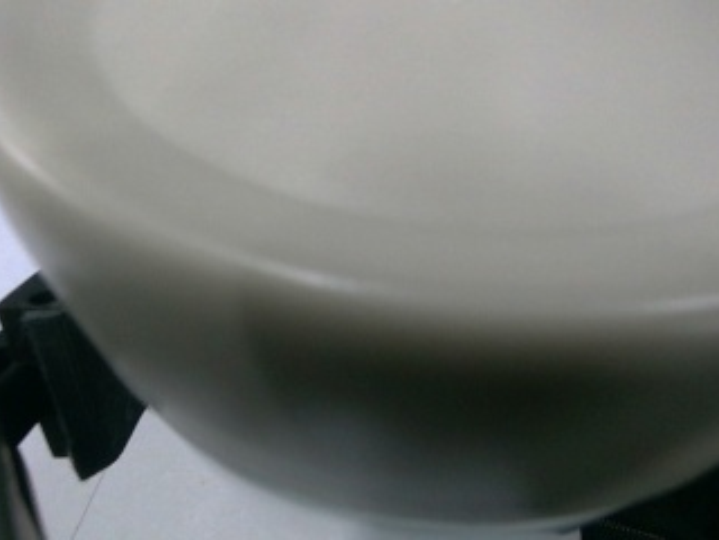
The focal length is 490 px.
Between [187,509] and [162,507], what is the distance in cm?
1.0

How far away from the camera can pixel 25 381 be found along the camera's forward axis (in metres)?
0.076

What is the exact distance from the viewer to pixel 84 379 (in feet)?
0.253

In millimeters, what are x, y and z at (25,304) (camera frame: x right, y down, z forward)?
(-51, 5, 75)

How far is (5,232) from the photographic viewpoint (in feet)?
0.916

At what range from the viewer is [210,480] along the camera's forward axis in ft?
0.683

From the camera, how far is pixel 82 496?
203 millimetres

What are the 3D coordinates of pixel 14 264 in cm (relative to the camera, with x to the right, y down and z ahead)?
(-18.5, -0.3, 26.6)

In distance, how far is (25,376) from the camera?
0.250 ft

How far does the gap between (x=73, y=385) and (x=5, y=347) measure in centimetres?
1.2

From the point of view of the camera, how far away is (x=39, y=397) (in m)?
0.078

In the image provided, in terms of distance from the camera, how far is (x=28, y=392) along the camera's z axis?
7.6 centimetres

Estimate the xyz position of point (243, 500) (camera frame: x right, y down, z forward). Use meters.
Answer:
(-0.048, 0.096, 0.204)

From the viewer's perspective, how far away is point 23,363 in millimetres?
77
